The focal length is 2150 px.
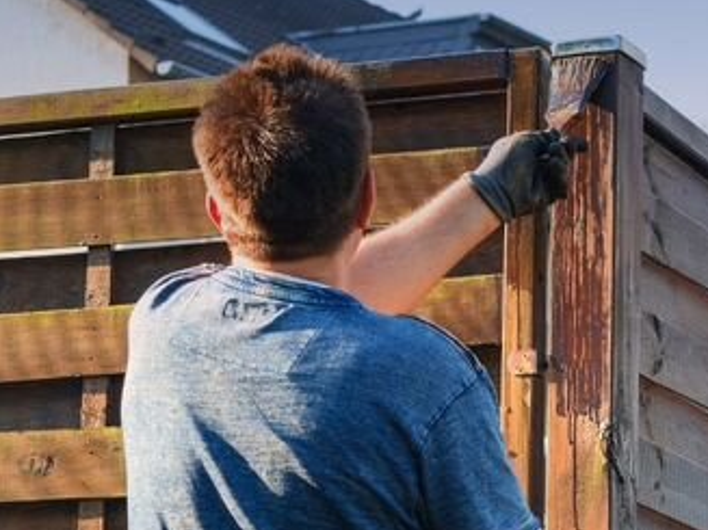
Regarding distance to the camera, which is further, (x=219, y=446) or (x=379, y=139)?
(x=379, y=139)

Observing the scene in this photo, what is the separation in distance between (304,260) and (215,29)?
15.4m

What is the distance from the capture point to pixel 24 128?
12.8 feet

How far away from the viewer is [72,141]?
3.89 metres

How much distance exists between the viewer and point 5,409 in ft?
12.5

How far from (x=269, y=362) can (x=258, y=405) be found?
0.18 feet

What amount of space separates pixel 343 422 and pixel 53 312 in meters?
1.32

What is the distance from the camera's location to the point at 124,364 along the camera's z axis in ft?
12.1

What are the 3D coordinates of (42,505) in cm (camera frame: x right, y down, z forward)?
(-54, 42, 375)

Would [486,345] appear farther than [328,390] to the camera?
Yes

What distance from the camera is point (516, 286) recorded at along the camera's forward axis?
3.46m

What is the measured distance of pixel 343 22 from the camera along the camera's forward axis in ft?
71.1

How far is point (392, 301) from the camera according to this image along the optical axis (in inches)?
126

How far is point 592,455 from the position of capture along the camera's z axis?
10.9 feet

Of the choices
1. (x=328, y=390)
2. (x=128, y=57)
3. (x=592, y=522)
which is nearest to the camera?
(x=328, y=390)

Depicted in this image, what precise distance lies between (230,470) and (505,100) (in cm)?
118

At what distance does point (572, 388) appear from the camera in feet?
11.1

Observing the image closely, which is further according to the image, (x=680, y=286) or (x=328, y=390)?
(x=680, y=286)

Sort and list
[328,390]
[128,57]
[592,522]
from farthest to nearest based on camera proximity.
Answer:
[128,57]
[592,522]
[328,390]

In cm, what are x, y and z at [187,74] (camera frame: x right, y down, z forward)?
(-114, -130, 1487)

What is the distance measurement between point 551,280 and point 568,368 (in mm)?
153

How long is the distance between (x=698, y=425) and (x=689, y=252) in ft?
0.99

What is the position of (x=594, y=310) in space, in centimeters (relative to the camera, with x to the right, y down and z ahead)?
(38, 7, 337)
